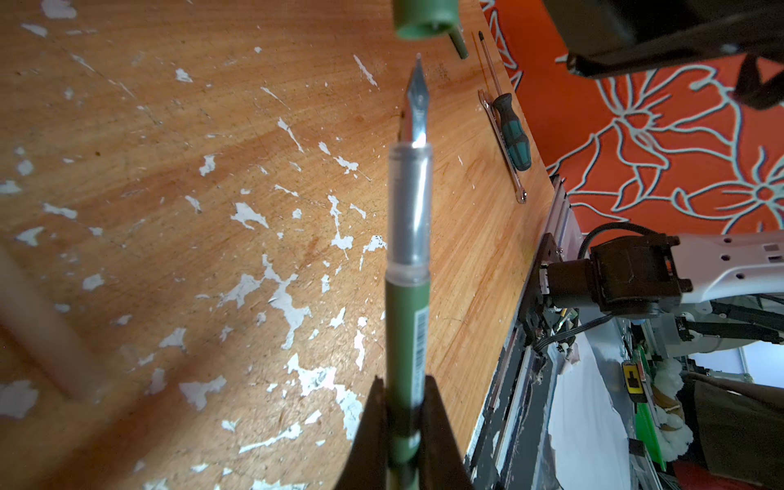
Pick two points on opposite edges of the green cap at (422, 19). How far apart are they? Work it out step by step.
Real size ≈ 1.2 cm
Edges: (394, 19), (458, 19)
Size in pixels = 458 - 394 = 64 px
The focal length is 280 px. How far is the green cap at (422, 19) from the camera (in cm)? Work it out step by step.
Distance from the camera = focal length · real size / size in pixels = 280 · 1.2 / 64 = 5.2 cm
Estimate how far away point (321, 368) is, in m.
0.162
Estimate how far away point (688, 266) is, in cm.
28.9
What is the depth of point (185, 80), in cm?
14.2
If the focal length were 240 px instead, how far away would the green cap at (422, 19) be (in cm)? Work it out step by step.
Distance from the camera = focal length · real size / size in pixels = 240 · 1.2 / 64 = 4.5 cm
